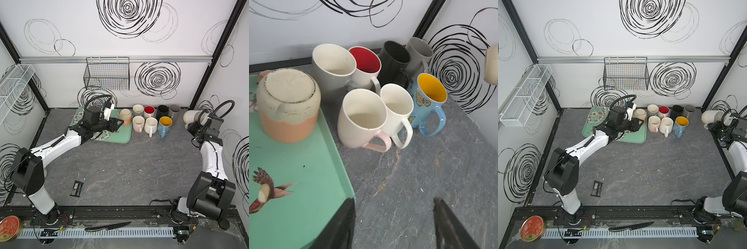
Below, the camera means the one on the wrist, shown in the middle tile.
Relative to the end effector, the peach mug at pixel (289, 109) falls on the left.
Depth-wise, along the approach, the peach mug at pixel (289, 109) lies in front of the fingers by 0.15 m.
